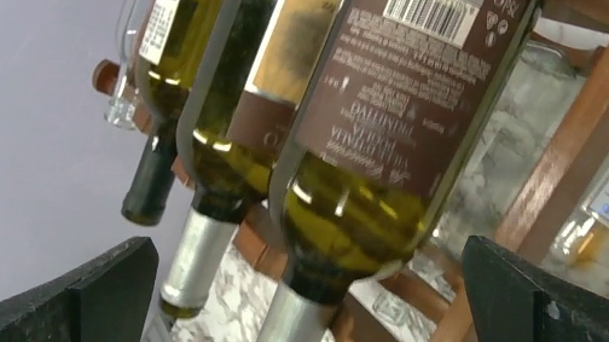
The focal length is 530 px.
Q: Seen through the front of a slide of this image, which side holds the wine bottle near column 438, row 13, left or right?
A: Right
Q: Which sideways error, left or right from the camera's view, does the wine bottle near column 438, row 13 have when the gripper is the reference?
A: Right
